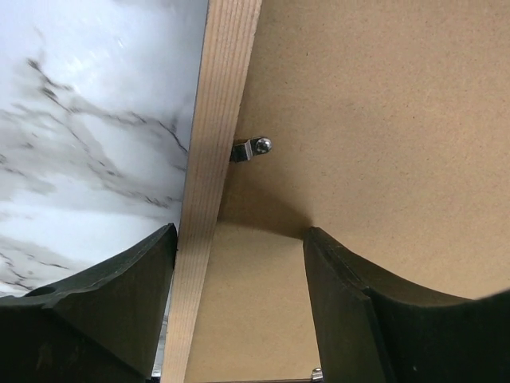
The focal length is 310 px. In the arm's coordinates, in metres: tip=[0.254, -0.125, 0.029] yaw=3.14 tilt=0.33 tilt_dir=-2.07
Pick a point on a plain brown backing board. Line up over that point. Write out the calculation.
Plain brown backing board: pixel (378, 100)
Going straight down, the gripper lands at: (243, 231)
Offset right in the image ≈ 0.057 m
Offset up in the image ≈ 0.060 m
Image right, in the arm's axes = (cos(yaw), sin(yaw)) = (cos(3.14), sin(3.14)) = (-1.000, 0.002)
Image up, in the arm's axes = (-sin(yaw), cos(yaw)) = (-0.002, -1.000)
Move = offset right × image right + offset up × image up = 0.057 × (-1.000, 0.002) + 0.060 × (-0.002, -1.000) = (-0.057, -0.060) m
Goal = tip + move = (0.254, -0.125) + (-0.057, -0.060) = (0.197, -0.185) m
Distance to move = √((-0.057)² + (-0.060)²) = 0.083 m
Lined up already (within 0.02 m)? 0.083 ≥ 0.02, so no
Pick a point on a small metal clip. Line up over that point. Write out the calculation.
Small metal clip: pixel (259, 145)
Going straight down, the gripper lands at: (243, 231)
Offset right in the image ≈ 0.009 m
Offset up in the image ≈ 0.044 m
Image right, in the arm's axes = (cos(yaw), sin(yaw)) = (cos(3.14), sin(3.14)) = (-1.000, 0.002)
Image up, in the arm's axes = (-sin(yaw), cos(yaw)) = (-0.002, -1.000)
Move = offset right × image right + offset up × image up = 0.009 × (-1.000, 0.002) + 0.044 × (-0.002, -1.000) = (-0.009, -0.044) m
Goal = tip + move = (0.254, -0.125) + (-0.009, -0.044) = (0.245, -0.169) m
Distance to move = √((-0.009)² + (-0.044)²) = 0.045 m
Lined up already (within 0.02 m)? 0.045 ≥ 0.02, so no
